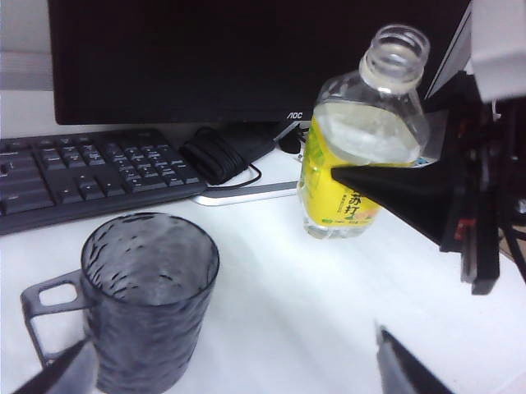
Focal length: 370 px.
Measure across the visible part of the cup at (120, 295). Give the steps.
Actual size ≈ 7.2 cm
Endpoints: (65, 274), (199, 327)
Size in pixels = √((199 − 65)² + (327 − 274)²) = 144 px
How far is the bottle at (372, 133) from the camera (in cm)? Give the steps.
Actual size ≈ 7.1 cm
Endpoints: (311, 119), (423, 146)
Size in pixels = √((423 − 311)² + (146 − 119)²) = 115 px
Distance = focal length × actual size / size in pixels = 370 × 7.1 / 115 = 22.8 cm
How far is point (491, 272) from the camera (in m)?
0.185
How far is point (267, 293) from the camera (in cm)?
33.7
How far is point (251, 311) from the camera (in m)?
0.316
